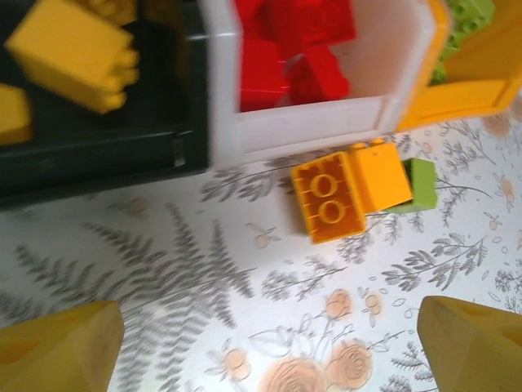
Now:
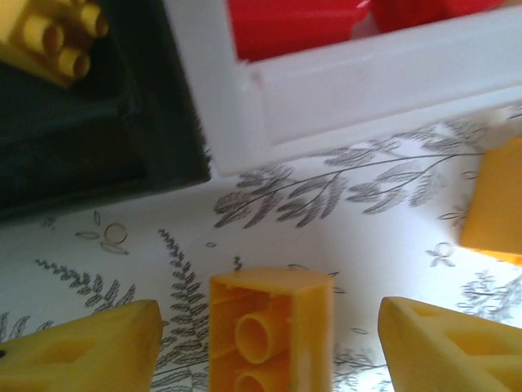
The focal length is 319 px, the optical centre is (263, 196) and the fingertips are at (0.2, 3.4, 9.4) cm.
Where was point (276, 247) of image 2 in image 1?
[238, 213]
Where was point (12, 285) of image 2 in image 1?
[64, 239]
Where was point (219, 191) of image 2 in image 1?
[203, 179]
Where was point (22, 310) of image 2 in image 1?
[72, 257]
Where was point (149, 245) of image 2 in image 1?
[160, 212]
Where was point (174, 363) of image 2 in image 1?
[178, 286]
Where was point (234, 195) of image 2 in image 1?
[212, 182]
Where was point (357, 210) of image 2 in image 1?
[283, 192]
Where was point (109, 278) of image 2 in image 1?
[133, 234]
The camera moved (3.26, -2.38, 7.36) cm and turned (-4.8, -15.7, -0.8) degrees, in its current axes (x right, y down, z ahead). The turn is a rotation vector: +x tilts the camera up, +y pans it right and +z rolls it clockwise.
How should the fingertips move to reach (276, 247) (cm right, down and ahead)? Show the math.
Match in image 1: (238, 213)
Lens distortion: small
Corrected for the turn = (238, 213) rotated by (4.8, 15.7, 0.8) degrees = (326, 186)
Disparity in y = 186 - 247 = -61 px
Pixels from centre = 186 - 196 = -10 px
Depth = (focal length × move down - pixels from centre × move ahead) / disparity = (319 × (-2.38) - (-10) × 7.36) / (-61) = (-759.22 - (-73.6)) / (-61) = -685.62 / (-61) = 11.2 cm
Right of the camera = (x - centre x) × depth / focal length = (276 - 263) × 11.2 / 319 = 0.5 cm
Down from the camera = (y - centre y) × depth / focal length = (247 - 196) × 11.2 / 319 = 1.8 cm
From the fingertips = (right, down, depth) - fingertips = (0.5, 1.8, 11.2) - (0.2, 3.4, 9.4) = (0.3, -1.6, 1.8) cm
Is that point where the fingertips would close? no
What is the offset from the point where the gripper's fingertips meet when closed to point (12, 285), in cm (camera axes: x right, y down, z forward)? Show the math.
Match in image 1: (64, 239)
Lens distortion: small
Corrected for the turn = (64, 239) rotated by (4.8, 15.7, 0.8) degrees = (171, 207)
Disparity in x = 171 - 12 = 159 px
Pixels from centre = 171 - 263 = -92 px
Depth = (focal length × move right - pixels from centre × move ahead) / disparity = (319 × 3.26 - (-92) × 7.36) / 159 = (1039.94 - (-677.12)) / 159 = 1717.06 / 159 = 10.8 cm
Right of the camera = (x - centre x) × depth / focal length = (12 - 263) × 10.8 / 319 = -8.5 cm
Down from the camera = (y - centre y) × depth / focal length = (285 - 196) × 10.8 / 319 = 3.0 cm
From the fingertips = (right, down, depth) - fingertips = (-8.5, 3.0, 10.8) - (0.2, 3.4, 9.4) = (-8.7, -0.4, 1.4) cm
Is that point where the fingertips would close? no
